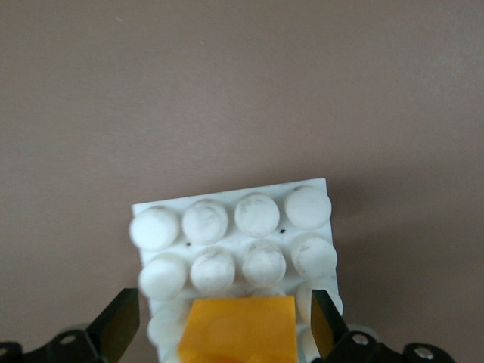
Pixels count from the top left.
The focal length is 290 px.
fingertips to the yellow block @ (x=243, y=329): 2.0 cm
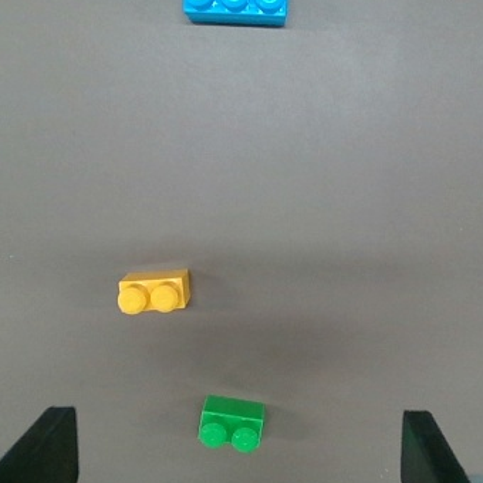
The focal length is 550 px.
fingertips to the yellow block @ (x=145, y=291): 38.2 cm
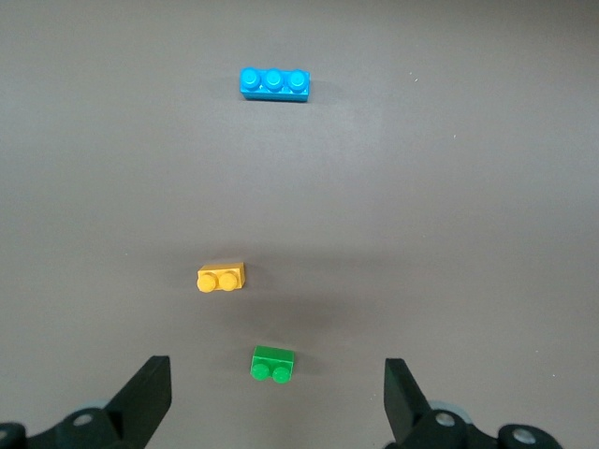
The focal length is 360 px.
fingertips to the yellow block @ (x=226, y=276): 37.4 cm
